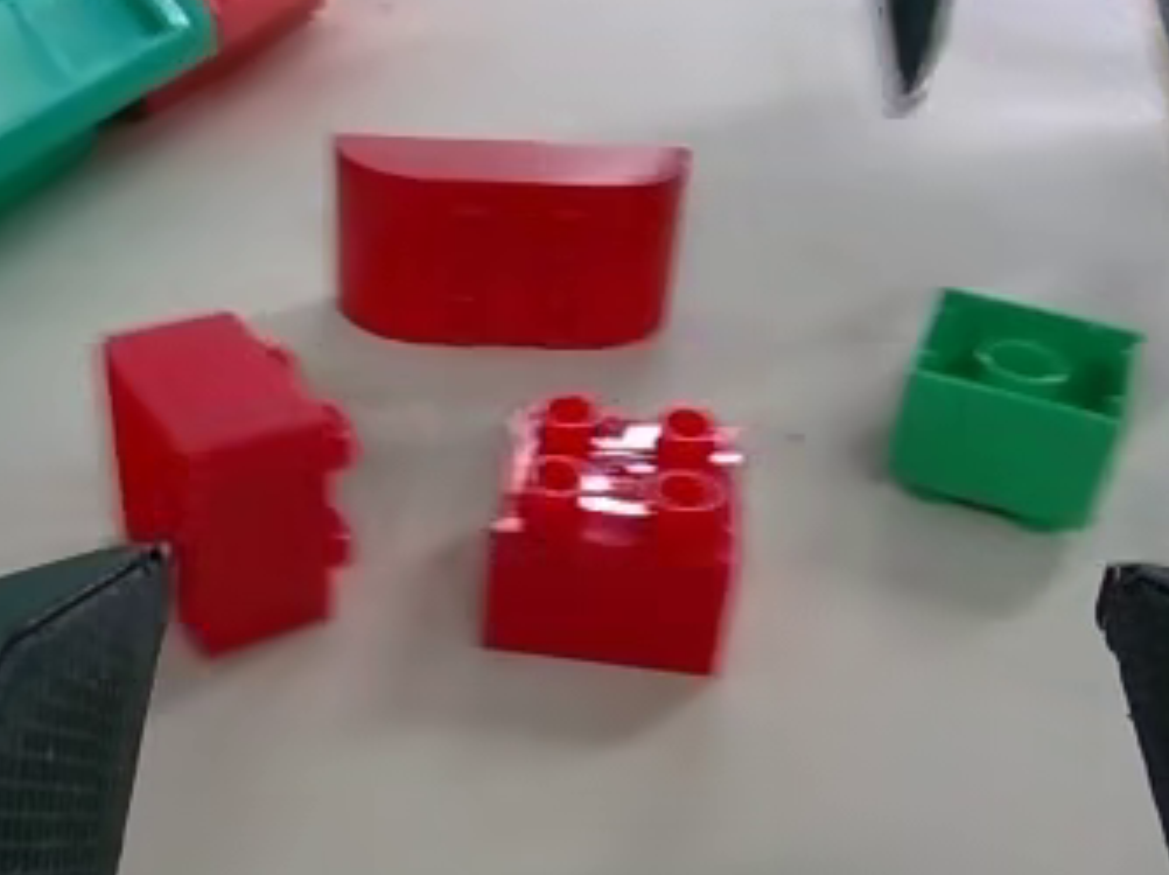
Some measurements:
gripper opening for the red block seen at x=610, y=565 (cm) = 3.0
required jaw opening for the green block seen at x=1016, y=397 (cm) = 3.0
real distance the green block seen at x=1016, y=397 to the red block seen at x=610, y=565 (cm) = 7.1
